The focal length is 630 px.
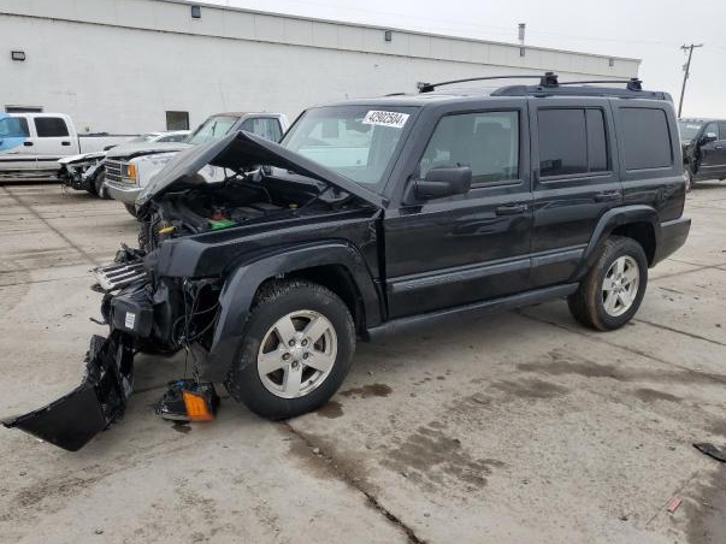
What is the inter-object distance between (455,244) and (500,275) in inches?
18.3

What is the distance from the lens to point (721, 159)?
1670 cm

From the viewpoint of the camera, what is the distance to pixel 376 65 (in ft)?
87.0

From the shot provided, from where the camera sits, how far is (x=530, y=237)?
172 inches

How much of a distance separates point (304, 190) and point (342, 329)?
101 cm

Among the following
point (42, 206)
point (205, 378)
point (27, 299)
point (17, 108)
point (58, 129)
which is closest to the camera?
point (205, 378)

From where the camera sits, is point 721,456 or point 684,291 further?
point 684,291

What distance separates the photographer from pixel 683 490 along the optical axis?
297 cm

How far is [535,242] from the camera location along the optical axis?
14.5 feet

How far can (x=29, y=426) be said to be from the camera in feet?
9.35

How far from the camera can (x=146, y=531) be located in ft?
8.49

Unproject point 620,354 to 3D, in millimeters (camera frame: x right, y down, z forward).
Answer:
(1914, 613, 4702)

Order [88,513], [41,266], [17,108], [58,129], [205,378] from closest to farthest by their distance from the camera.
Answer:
[88,513] < [205,378] < [41,266] < [58,129] < [17,108]

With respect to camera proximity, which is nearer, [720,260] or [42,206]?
[720,260]

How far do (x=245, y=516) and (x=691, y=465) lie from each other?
2.22 meters

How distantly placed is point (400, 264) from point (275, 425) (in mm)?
1191

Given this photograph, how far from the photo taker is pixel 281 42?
23.8 meters

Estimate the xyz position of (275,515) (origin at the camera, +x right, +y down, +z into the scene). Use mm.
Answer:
(-378, 1049, 2713)

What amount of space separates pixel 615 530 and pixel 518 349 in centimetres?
215

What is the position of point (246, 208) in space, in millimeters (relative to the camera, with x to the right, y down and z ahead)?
(-773, -418, 4152)

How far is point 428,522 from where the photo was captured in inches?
106

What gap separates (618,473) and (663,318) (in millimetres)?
2990

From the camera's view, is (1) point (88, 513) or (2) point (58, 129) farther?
(2) point (58, 129)
